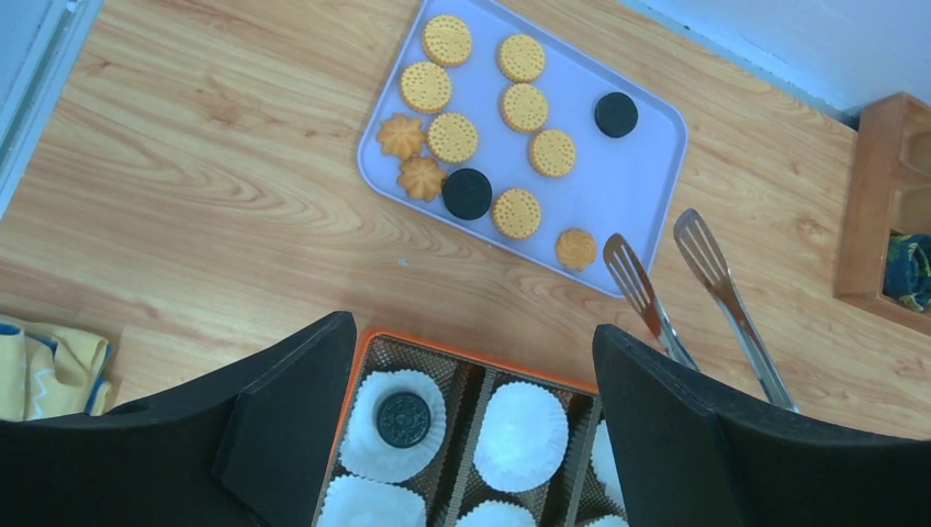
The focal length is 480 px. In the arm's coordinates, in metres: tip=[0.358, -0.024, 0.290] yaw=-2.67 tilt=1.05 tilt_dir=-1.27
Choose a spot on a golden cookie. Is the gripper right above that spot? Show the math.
Golden cookie: pixel (425, 77)
Going straight down, the gripper lands at: (387, 332)
Offset right in the image ≈ 0.026 m
Offset up in the image ≈ 0.231 m
Image right, in the arm's axes = (cos(yaw), sin(yaw)) = (cos(-2.67), sin(-2.67)) = (-0.891, -0.454)
Image up, in the arm's axes = (-sin(yaw), cos(yaw)) = (0.454, -0.891)
Move = offset right × image right + offset up × image up = 0.026 × (-0.891, -0.454) + 0.231 × (0.454, -0.891) = (0.082, -0.218) m
New position = tip + move = (0.358, -0.024) + (0.082, -0.218) = (0.440, -0.242) m
Length of the move = √(0.082² + (-0.218)²) = 0.233 m
Lined up (within 0.02 m)? 0.233 ≥ 0.02, so no
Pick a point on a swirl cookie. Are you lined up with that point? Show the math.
Swirl cookie: pixel (576, 249)
Going straight down, the gripper lands at: (387, 332)
Offset right in the image ≈ 0.184 m
Offset up in the image ≈ 0.086 m
Image right, in the arm's axes = (cos(yaw), sin(yaw)) = (cos(-2.67), sin(-2.67)) = (-0.891, -0.454)
Image up, in the arm's axes = (-sin(yaw), cos(yaw)) = (0.454, -0.891)
Move = offset right × image right + offset up × image up = 0.184 × (-0.891, -0.454) + 0.086 × (0.454, -0.891) = (-0.125, -0.160) m
New position = tip + move = (0.358, -0.024) + (-0.125, -0.160) = (0.233, -0.184) m
Length of the move = √((-0.125)² + (-0.160)²) = 0.203 m
Lined up (within 0.02 m)? 0.203 ≥ 0.02, so no
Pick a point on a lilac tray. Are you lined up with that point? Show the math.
Lilac tray: pixel (609, 198)
Going straight down, the gripper lands at: (387, 332)
Offset right in the image ≈ 0.224 m
Offset up in the image ≈ 0.143 m
Image right, in the arm's axes = (cos(yaw), sin(yaw)) = (cos(-2.67), sin(-2.67)) = (-0.891, -0.454)
Image up, in the arm's axes = (-sin(yaw), cos(yaw)) = (0.454, -0.891)
Move = offset right × image right + offset up × image up = 0.224 × (-0.891, -0.454) + 0.143 × (0.454, -0.891) = (-0.135, -0.229) m
New position = tip + move = (0.358, -0.024) + (-0.135, -0.229) = (0.223, -0.253) m
Length of the move = √((-0.135)² + (-0.229)²) = 0.266 m
Lined up (within 0.02 m)? 0.266 ≥ 0.02, so no
